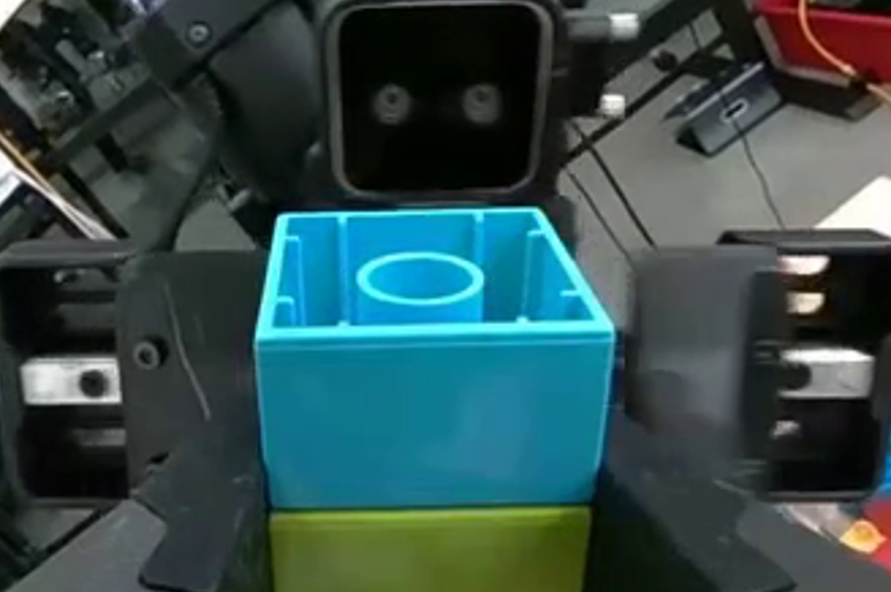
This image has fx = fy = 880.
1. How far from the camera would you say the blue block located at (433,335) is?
Around 79 mm.
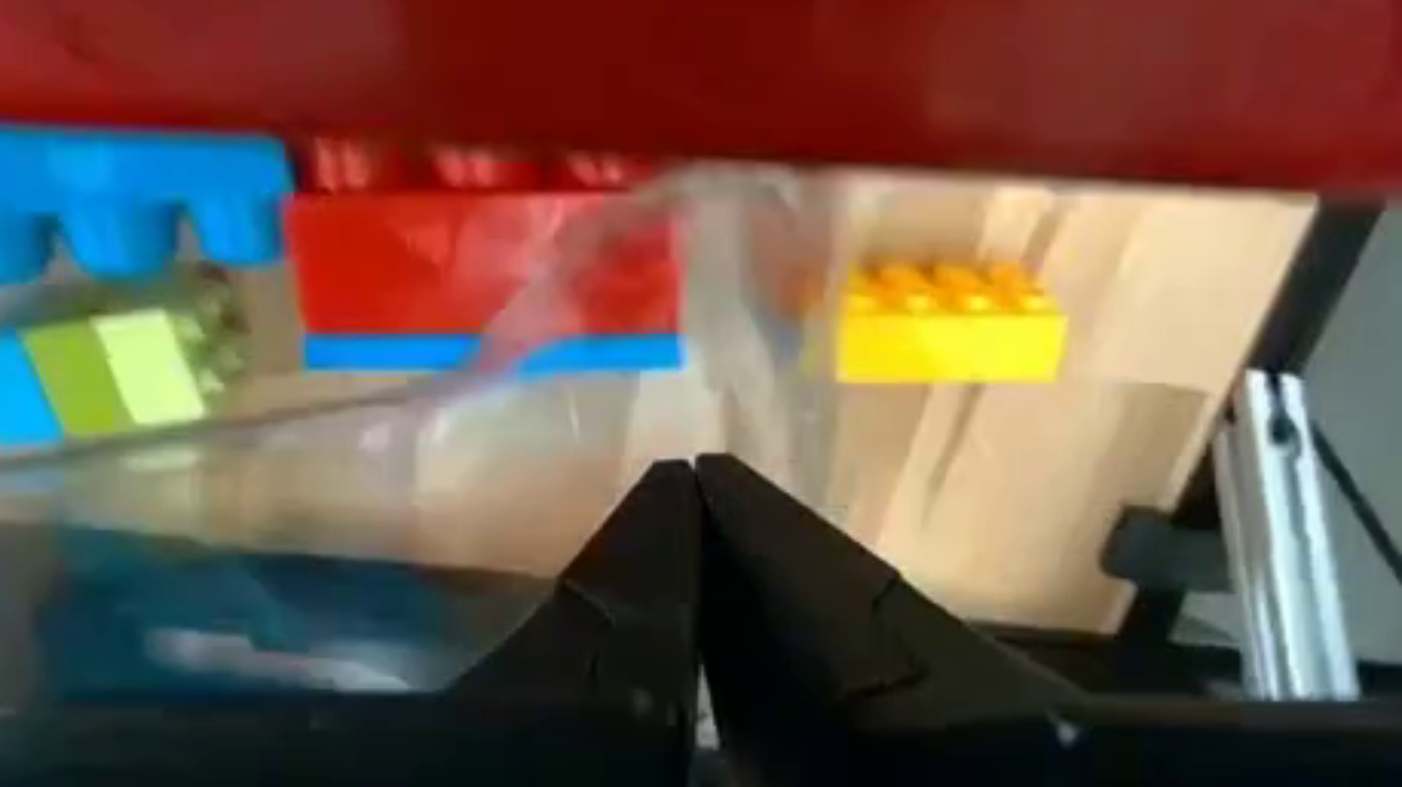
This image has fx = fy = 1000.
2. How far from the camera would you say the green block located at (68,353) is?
Around 264 mm.
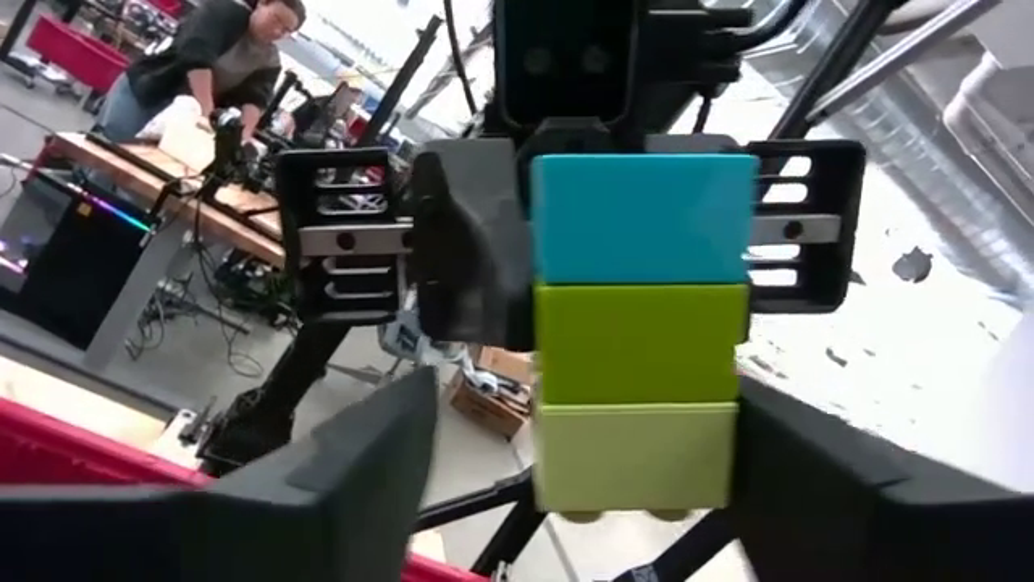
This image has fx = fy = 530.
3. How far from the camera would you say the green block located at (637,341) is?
Around 87 mm.
